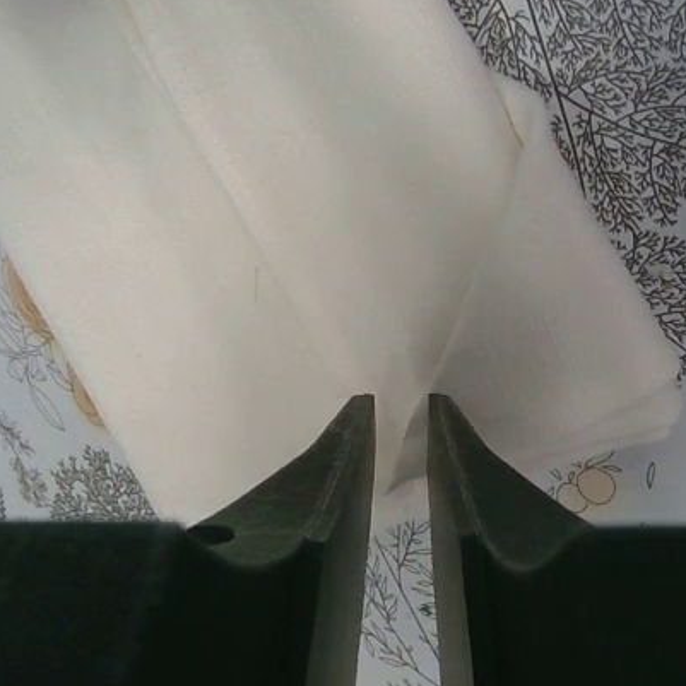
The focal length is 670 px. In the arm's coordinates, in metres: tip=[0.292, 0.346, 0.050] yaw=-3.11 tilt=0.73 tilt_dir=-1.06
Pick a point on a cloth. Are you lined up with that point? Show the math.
Cloth: at (266, 195)
Going straight down, the gripper lands at: (441, 375)
Error right in the image ~ -0.051 m
Error up in the image ~ 0.045 m
Image right, in the arm's axes = (cos(yaw), sin(yaw)) = (cos(-3.11), sin(-3.11)) = (-1.000, -0.032)
Image up, in the arm's axes = (-sin(yaw), cos(yaw)) = (0.032, -1.000)
Move = error right * image right + error up * image up = -0.051 * (-1.000, -0.032) + 0.045 * (0.032, -1.000) = (0.052, -0.043) m
Goal = tip + move = (0.292, 0.346) + (0.052, -0.043) = (0.344, 0.303) m
Length of the move = sqrt(0.052**2 + (-0.043)**2) = 0.067 m
Lined up (within 0.02 m)? 0.067 >= 0.02, so no
